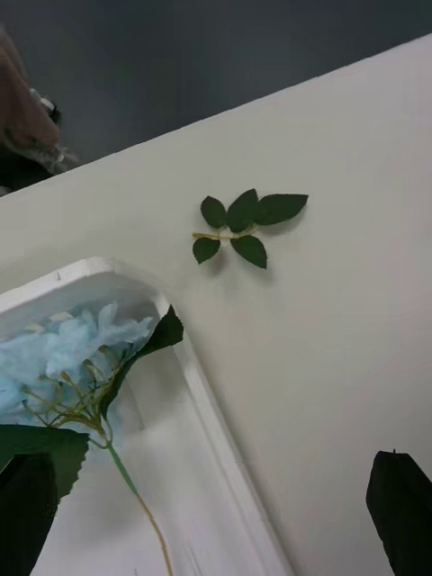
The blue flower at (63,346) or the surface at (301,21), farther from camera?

That would be the surface at (301,21).

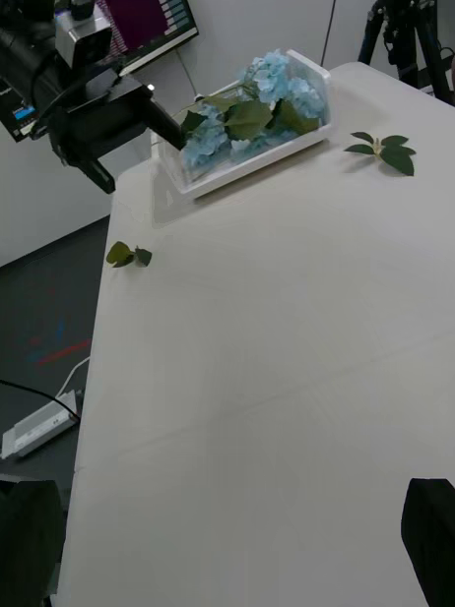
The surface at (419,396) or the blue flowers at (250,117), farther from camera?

That would be the blue flowers at (250,117).

